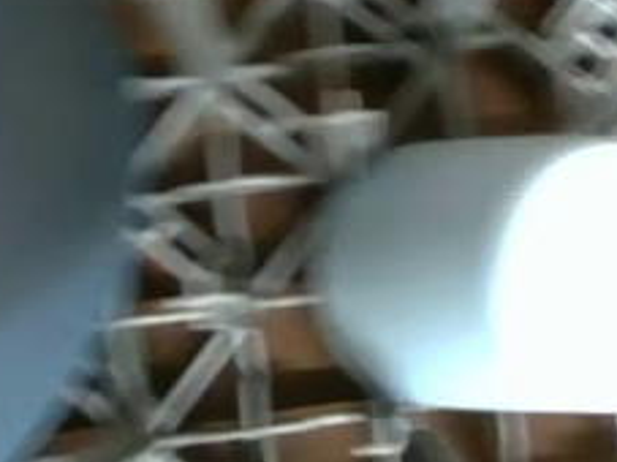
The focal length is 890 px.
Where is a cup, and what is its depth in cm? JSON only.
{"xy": [528, 259], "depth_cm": 18.2}
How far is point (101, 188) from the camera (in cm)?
20.4
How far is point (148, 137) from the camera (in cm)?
29.5
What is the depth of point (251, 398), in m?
0.275
